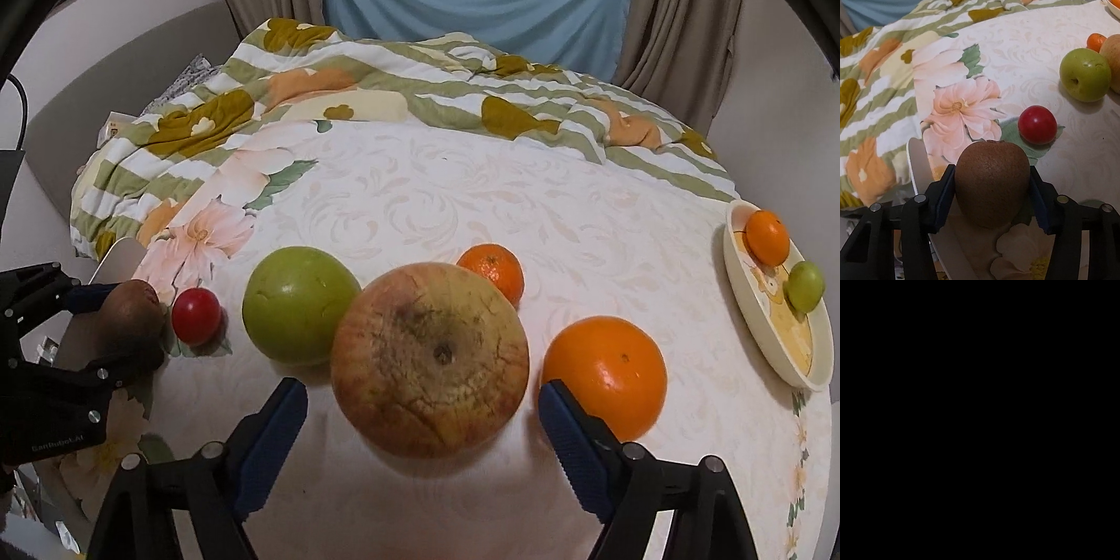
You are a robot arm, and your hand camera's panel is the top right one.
How far is the small red fruit located at (1037, 128) from me, looking through this camera, in centimeters? Answer: 12
camera to the striped blanket located at (864, 86) distance pls
Give it in centimeters. Answer: 53
What's the camera's distance to the brown kiwi located at (992, 184), in centimeters? Answer: 9
Tell me how wide the small red fruit located at (1037, 128) is. Give it in centimeters. Answer: 3
